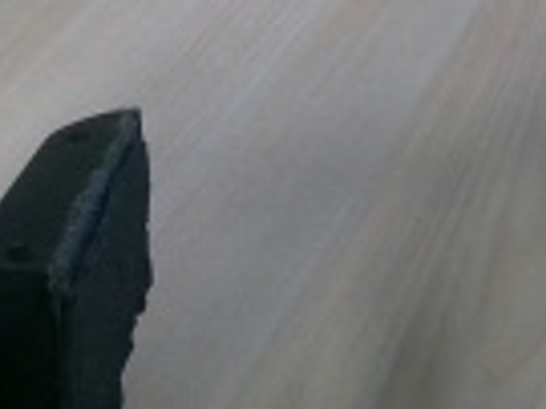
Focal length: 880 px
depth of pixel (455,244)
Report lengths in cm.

Approximately 17.6 centimetres

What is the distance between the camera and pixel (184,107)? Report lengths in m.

Approximately 0.193 metres

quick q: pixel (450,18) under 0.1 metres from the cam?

Nope

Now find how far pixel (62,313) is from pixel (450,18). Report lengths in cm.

Approximately 15.9 centimetres

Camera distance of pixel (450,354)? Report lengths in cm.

Approximately 16.3 centimetres

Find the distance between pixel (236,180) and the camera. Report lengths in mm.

Approximately 183 millimetres

